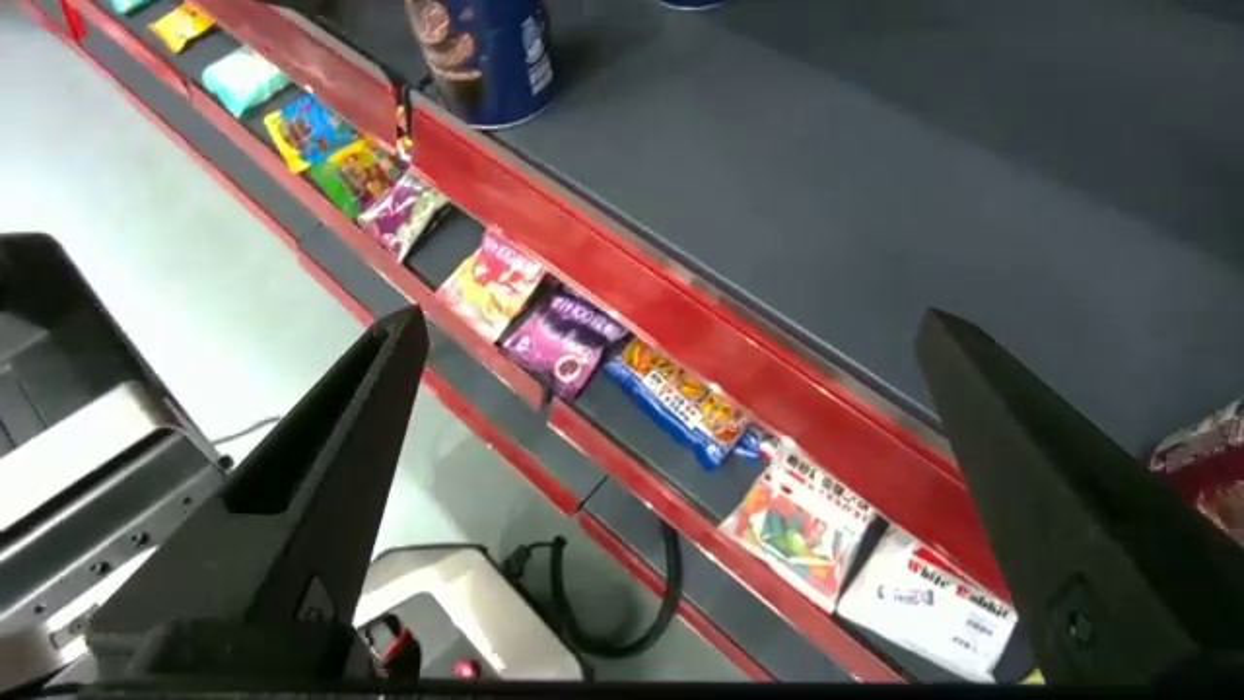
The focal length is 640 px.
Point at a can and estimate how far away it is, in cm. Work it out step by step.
Pixel: (481, 37)
Opposite edges: (428, 64), (551, 64)
Apparent span = 551 - 428 = 123 px
Actual span ≈ 5.8 cm
Distance = focal length · actual span / apparent span = 640 · 5.8 / 123 = 30.2 cm
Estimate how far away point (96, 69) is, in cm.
169.4
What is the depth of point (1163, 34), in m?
0.328
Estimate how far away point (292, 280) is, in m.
1.442
